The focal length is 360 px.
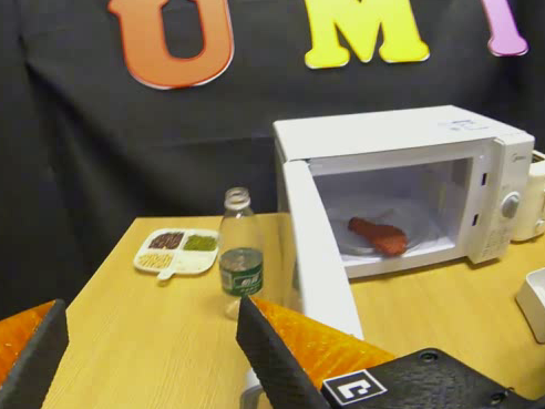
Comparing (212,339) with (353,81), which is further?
(353,81)

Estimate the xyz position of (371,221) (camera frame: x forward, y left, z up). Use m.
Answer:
(0.631, -0.183, -0.038)

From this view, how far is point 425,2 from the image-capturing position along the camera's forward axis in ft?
2.431

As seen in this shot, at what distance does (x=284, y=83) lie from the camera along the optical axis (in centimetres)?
77.2

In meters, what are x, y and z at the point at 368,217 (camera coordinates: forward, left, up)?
(0.639, -0.179, -0.032)

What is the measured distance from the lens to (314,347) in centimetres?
11.8

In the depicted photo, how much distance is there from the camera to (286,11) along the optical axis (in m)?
0.712

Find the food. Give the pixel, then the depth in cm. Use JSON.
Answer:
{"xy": [378, 235], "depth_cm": 55.2}

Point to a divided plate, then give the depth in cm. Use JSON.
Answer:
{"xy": [177, 251], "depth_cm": 60.9}

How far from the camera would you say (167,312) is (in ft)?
1.580

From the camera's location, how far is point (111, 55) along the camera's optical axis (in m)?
0.672

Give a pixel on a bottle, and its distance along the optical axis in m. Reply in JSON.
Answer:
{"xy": [240, 255], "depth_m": 0.427}

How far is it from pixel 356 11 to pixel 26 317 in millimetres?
906

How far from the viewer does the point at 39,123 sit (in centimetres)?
66.4

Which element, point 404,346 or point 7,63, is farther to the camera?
point 7,63

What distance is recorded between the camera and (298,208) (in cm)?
31.1

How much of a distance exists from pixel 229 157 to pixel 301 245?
23.21 inches

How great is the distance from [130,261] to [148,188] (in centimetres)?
26.9

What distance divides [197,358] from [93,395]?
137 mm

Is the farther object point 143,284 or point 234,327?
point 143,284

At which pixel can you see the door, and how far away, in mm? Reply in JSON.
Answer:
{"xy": [321, 252], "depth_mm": 243}
